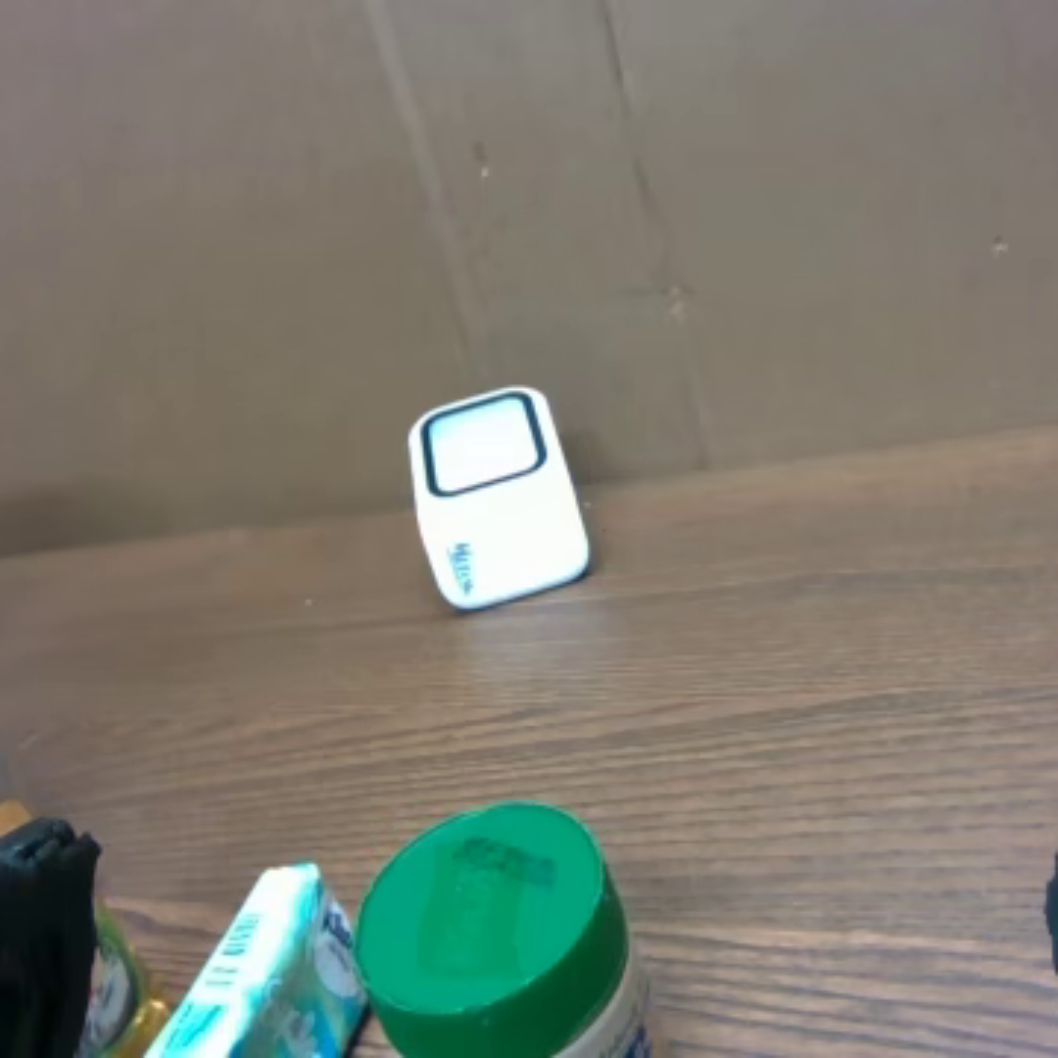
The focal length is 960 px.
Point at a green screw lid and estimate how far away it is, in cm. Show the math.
Position in the image: (492, 921)
Edge pixels: (370, 986), (614, 894)
Apparent size = sqrt((614 - 370)^2 + (986 - 894)^2) = 261 px
True size ≈ 6.1 cm
Depth = focal length * true size / apparent size = 960 * 6.1 / 261 = 22.4 cm
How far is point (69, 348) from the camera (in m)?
0.78
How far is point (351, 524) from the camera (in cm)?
73.8
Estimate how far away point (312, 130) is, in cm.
61.6
